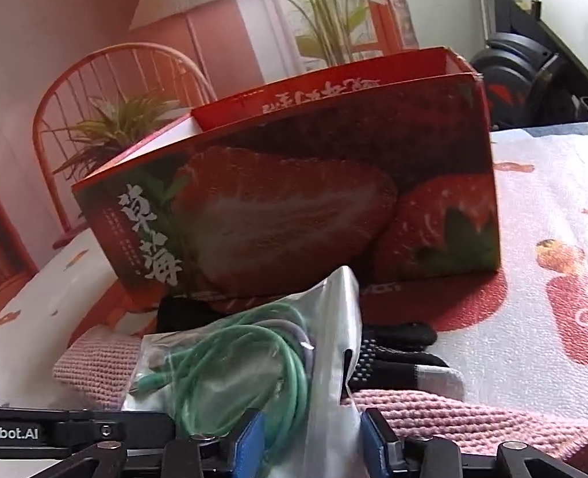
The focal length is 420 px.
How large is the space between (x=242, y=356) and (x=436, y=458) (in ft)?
0.36

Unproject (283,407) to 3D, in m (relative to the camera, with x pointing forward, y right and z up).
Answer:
(0.142, -0.004, -0.059)

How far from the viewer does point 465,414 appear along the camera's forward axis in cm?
13.0

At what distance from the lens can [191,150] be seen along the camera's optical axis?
0.28 m

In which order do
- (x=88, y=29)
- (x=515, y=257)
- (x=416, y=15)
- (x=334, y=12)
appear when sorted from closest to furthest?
1. (x=515, y=257)
2. (x=88, y=29)
3. (x=334, y=12)
4. (x=416, y=15)

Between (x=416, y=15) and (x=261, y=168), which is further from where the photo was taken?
(x=416, y=15)

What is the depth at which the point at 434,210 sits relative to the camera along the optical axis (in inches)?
10.01

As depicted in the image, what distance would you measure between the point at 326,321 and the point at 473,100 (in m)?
0.15

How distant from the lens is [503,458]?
2.97 inches

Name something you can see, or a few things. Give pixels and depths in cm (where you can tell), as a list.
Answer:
- black dotted glove [392,351]
- box [298,202]: 27.7 cm
- bag [251,368]: 16.7 cm

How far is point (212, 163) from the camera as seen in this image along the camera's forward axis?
278 millimetres

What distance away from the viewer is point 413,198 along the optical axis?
254 mm

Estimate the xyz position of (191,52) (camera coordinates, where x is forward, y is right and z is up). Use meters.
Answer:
(0.853, -0.221, 0.412)

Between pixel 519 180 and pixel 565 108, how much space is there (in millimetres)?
726

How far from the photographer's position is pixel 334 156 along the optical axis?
0.25 meters

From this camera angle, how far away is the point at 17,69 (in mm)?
746

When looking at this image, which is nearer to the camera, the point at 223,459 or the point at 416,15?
the point at 223,459

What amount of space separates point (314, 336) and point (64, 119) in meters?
0.89
